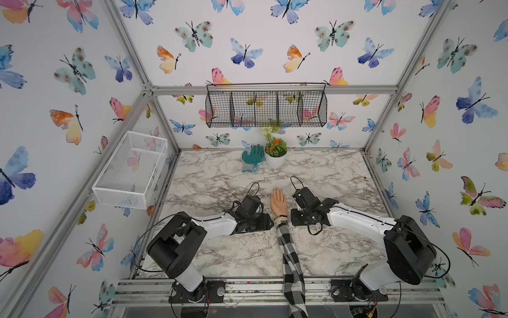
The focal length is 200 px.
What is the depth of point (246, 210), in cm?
72.5
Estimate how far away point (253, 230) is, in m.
0.825
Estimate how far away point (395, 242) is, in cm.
43.4
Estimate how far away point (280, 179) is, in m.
1.091
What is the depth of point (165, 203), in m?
1.003
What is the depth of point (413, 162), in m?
0.888
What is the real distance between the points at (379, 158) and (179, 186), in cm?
113.6
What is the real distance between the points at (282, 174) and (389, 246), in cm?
70.8
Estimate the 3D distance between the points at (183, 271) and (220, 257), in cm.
37.6
